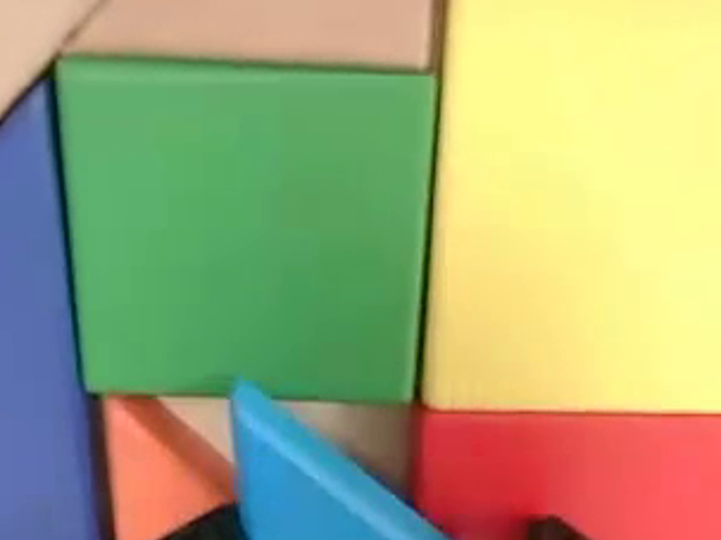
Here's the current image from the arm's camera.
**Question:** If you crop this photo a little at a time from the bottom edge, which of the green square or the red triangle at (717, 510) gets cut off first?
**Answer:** the red triangle

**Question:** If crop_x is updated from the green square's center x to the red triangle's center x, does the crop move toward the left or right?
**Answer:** right

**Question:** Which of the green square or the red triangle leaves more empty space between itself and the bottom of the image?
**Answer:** the green square

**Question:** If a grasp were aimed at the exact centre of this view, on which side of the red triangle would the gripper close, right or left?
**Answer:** left

